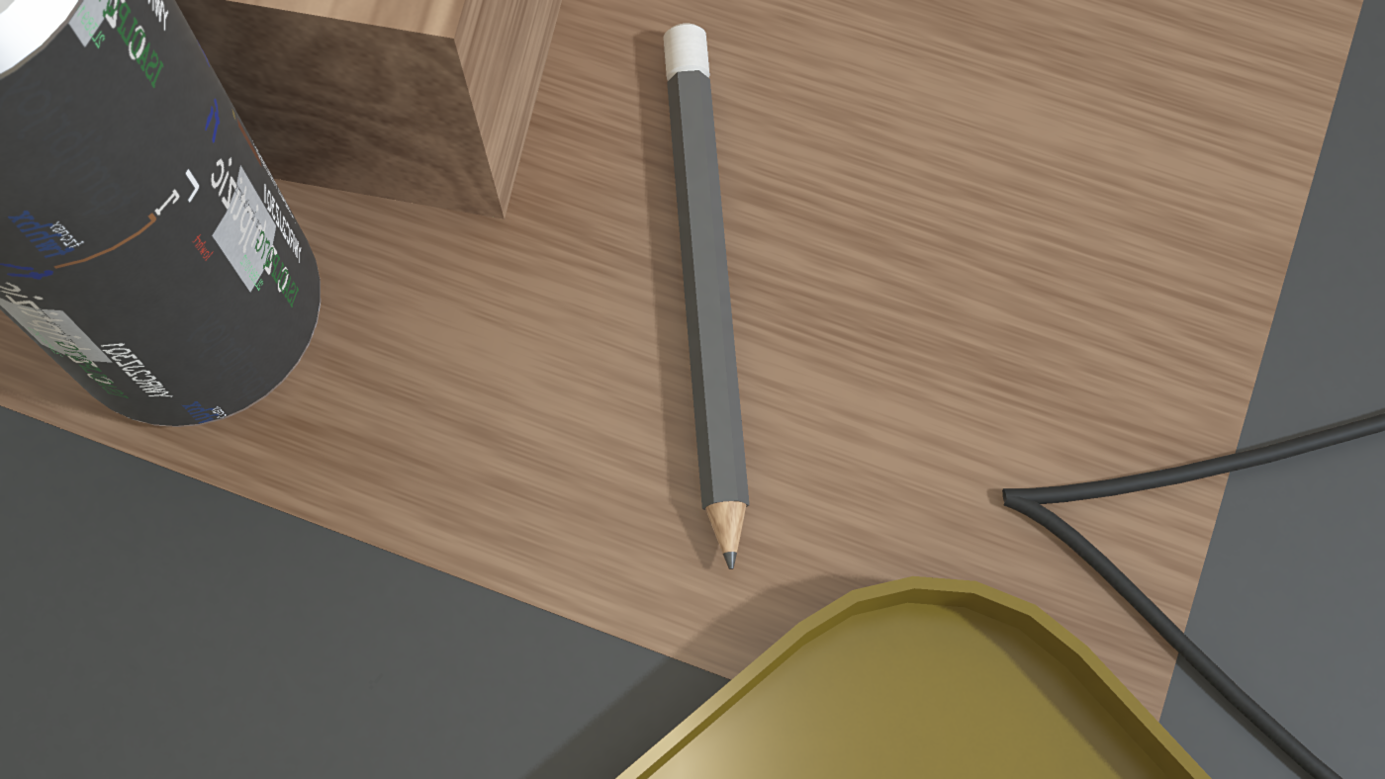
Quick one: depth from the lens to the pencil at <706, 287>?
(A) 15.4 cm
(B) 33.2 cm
B

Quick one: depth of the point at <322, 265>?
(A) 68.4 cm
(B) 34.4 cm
B

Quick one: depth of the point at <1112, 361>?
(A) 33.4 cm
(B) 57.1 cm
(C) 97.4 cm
A

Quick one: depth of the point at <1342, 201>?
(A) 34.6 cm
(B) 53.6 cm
A

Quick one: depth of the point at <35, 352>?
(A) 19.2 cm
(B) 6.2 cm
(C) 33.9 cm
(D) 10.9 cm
C

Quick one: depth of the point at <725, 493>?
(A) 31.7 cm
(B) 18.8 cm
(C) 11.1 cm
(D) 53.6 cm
A

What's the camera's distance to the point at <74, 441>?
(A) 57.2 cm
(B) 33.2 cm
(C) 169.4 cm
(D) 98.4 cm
B

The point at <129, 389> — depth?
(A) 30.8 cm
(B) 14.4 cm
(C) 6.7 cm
A

